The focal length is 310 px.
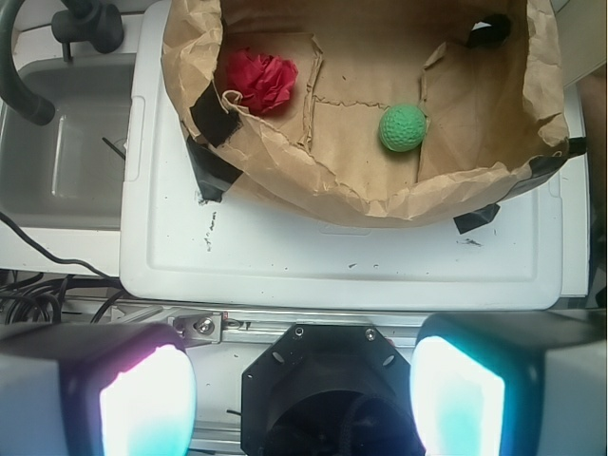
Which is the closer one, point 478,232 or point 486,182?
point 486,182

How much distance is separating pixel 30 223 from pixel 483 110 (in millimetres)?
461

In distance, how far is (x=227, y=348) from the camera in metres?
0.283

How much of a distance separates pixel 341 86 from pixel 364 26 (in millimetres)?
62

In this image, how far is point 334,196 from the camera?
157 millimetres

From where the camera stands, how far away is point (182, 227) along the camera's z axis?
0.287 metres

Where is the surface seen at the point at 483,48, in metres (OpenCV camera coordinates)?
(0.180, -0.170, 0.272)

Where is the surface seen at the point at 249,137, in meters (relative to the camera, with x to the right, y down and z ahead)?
(-0.021, -0.050, 0.163)

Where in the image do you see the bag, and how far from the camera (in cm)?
(313,185), 15.9 cm

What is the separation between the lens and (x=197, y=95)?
0.168 m

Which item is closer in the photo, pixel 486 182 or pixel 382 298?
pixel 486 182

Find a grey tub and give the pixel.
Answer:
[57,161]

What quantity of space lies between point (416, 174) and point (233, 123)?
190 mm

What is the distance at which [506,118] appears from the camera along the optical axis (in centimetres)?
22.9

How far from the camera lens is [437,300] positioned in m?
0.279

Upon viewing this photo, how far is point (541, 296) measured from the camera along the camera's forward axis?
0.277m

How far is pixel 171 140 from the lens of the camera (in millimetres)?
292

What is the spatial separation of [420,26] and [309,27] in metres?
0.104
